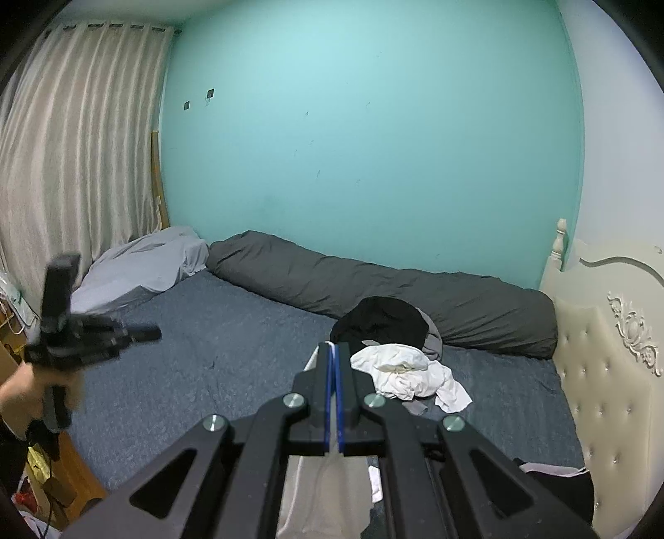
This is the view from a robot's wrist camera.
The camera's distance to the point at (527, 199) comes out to 0.877 m.
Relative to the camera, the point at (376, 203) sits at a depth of 1.191 m.
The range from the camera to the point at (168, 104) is 1.371 m.
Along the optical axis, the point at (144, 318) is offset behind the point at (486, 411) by 0.331 m.
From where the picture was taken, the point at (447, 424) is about 0.065 m away.
